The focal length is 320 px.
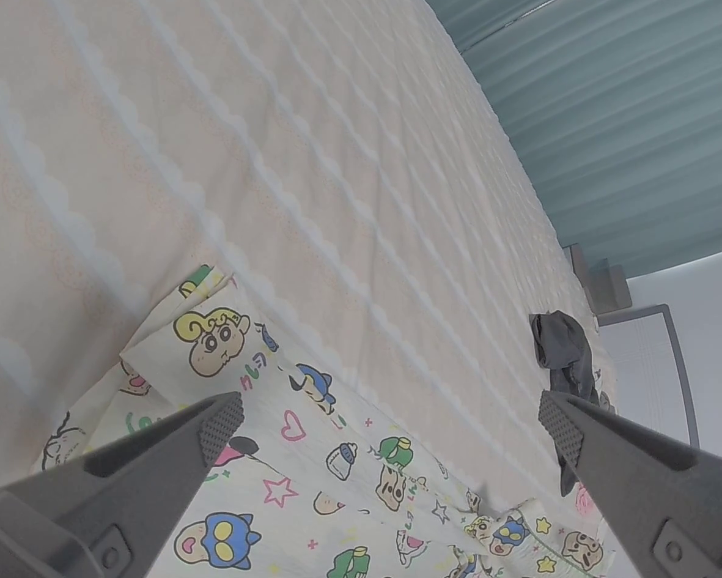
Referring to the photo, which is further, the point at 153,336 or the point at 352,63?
the point at 352,63

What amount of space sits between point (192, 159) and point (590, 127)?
163.0cm

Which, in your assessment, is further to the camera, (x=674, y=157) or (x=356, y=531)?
(x=674, y=157)

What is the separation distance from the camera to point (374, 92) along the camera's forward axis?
423 mm

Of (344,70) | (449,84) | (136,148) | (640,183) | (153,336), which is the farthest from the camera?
(640,183)

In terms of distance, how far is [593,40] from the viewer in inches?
32.89

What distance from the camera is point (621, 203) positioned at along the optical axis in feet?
4.321

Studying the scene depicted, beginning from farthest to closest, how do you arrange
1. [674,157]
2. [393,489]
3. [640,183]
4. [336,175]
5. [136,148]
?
[640,183] > [674,157] > [336,175] > [393,489] > [136,148]

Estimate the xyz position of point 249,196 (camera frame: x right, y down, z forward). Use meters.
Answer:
(-0.094, -0.074, 0.249)

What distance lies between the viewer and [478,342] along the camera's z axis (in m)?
0.479

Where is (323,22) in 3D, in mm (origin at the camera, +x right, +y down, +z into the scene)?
(-66, -394, 371)

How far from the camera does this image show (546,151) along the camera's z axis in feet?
4.271

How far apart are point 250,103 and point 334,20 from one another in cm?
28.8

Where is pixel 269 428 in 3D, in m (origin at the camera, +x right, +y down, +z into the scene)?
(-0.060, 0.091, 0.198)

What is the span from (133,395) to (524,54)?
5.207 feet

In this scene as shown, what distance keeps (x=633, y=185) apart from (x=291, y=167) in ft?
5.823

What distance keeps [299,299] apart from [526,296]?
0.646m

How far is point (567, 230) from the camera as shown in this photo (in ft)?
5.240

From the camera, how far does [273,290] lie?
0.821 feet

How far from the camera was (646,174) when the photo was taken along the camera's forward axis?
3.728 feet

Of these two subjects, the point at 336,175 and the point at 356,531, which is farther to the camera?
the point at 336,175

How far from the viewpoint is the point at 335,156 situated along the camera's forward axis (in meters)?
0.333

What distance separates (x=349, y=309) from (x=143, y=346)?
0.186 metres
